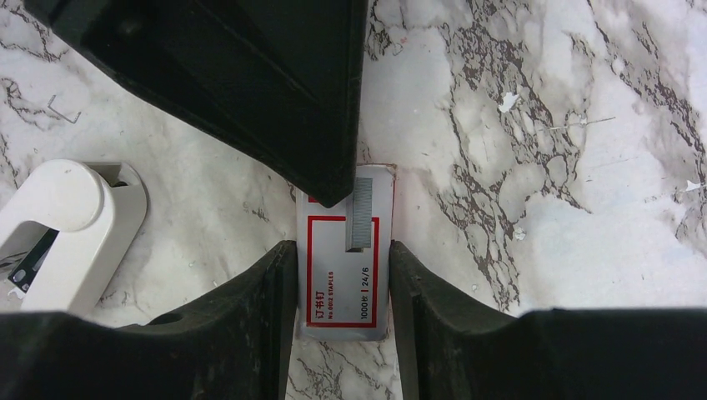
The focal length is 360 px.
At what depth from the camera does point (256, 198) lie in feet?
0.498

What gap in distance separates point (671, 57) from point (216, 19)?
173 millimetres

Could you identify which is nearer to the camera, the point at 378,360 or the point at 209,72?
the point at 209,72

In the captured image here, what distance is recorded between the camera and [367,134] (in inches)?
5.87

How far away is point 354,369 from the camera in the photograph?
0.159 meters

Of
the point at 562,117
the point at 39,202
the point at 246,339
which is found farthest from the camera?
the point at 562,117

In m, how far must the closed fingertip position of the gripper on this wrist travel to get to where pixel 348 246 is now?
0.012

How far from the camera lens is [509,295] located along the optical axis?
0.509 feet

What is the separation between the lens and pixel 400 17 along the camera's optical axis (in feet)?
0.474

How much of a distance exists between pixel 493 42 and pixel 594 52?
0.042 m

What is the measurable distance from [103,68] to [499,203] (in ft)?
0.458

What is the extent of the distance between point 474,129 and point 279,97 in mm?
88

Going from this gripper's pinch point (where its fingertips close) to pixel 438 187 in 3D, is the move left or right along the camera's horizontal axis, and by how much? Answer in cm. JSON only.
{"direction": "right", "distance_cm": 4.0}

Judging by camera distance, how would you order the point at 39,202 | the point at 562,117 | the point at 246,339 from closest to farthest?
the point at 246,339 → the point at 39,202 → the point at 562,117

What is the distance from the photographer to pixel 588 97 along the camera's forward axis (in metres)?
0.147

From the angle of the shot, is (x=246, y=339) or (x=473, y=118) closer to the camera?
(x=246, y=339)

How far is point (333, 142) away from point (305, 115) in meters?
0.012

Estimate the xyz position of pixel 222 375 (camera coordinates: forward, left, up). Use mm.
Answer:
(64, 24, -31)

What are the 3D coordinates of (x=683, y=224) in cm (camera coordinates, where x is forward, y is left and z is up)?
(15.2, -13.9, -1.0)

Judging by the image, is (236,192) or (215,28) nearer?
(215,28)

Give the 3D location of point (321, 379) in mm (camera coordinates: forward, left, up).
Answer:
(159, 15, -78)

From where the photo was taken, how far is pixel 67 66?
0.147m

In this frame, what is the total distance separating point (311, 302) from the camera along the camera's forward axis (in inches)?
5.52

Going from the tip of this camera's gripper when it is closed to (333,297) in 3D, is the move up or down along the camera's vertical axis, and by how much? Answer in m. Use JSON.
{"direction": "down", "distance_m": 0.018}

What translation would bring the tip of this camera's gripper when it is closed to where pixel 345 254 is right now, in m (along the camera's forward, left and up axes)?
(-0.011, -0.001, -0.001)

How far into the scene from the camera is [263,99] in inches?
3.68

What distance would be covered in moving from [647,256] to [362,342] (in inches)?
5.04
